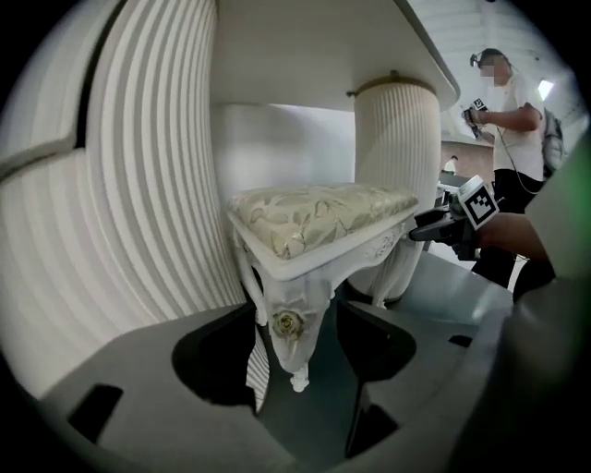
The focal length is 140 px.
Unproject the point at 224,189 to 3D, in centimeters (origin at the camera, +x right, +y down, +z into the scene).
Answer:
(-26.6, -17.0, 47.3)

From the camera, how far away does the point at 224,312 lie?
67 mm

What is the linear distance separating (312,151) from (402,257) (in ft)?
1.896

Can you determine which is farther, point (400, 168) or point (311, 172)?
point (311, 172)

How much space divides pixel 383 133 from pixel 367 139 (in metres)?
0.051

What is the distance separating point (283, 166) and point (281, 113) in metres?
0.230

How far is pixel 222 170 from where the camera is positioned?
443 mm

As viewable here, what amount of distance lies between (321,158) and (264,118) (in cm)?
32.6

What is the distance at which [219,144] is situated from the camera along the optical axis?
0.404 metres

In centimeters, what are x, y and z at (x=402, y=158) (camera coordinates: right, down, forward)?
(28.7, -20.9, 29.6)

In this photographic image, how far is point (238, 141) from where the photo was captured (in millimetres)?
434

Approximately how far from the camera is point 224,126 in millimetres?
387

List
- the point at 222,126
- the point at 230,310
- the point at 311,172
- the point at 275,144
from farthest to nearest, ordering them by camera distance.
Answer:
the point at 311,172, the point at 275,144, the point at 222,126, the point at 230,310

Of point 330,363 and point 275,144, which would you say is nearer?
point 330,363

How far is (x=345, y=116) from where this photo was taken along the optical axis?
2.030 ft

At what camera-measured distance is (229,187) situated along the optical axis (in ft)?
1.569

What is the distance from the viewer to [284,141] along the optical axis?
52.3 centimetres

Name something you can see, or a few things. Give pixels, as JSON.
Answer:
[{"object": "person", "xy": [514, 130]}]
